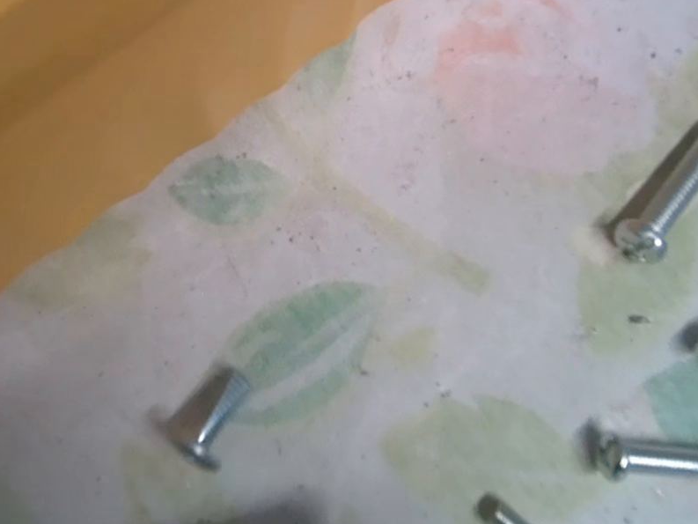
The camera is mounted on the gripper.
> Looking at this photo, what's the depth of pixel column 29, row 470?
Pixel column 29, row 470 sits about 4.1 in away.
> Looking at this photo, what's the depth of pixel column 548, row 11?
Pixel column 548, row 11 sits about 4.8 in away.
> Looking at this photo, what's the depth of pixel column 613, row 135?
Pixel column 613, row 135 sits about 4.7 in away.
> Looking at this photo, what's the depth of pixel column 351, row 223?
Pixel column 351, row 223 sits about 4.5 in away.
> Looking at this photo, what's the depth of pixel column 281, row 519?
Pixel column 281, row 519 sits about 4.2 in away.
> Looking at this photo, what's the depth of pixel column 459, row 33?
Pixel column 459, row 33 sits about 4.7 in away.
